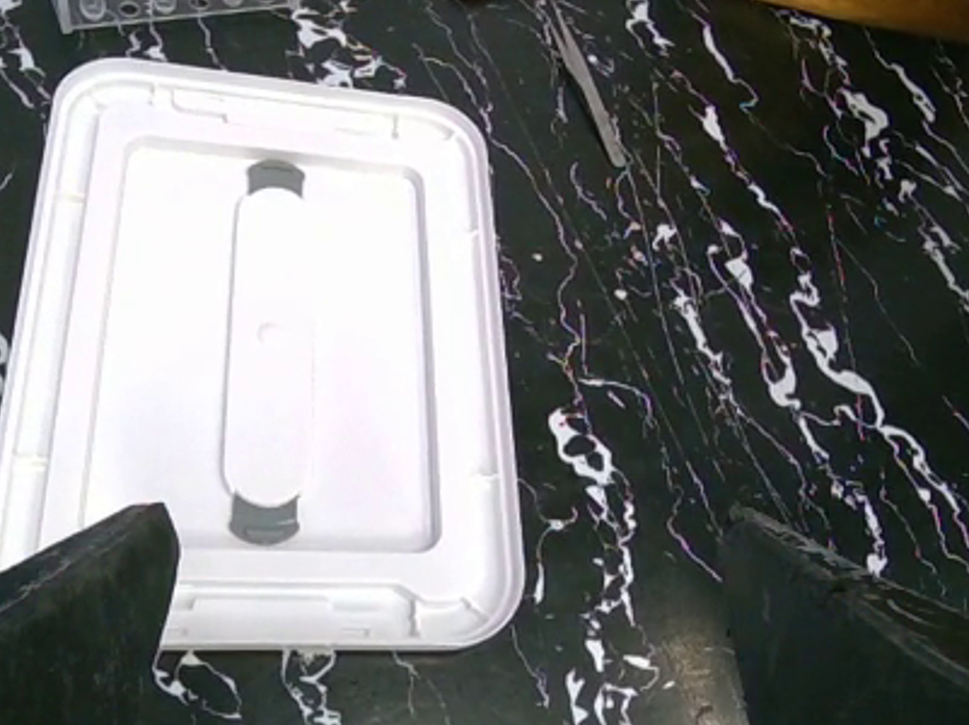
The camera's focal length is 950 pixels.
The white tray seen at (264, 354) sits on which side of the fingers, left or right?
Left, as far as I can tell.
How far in front of the tool tip does the white tray sit along the tool axis, ignoring sideways offset?
Roughly 21.8 centimetres.
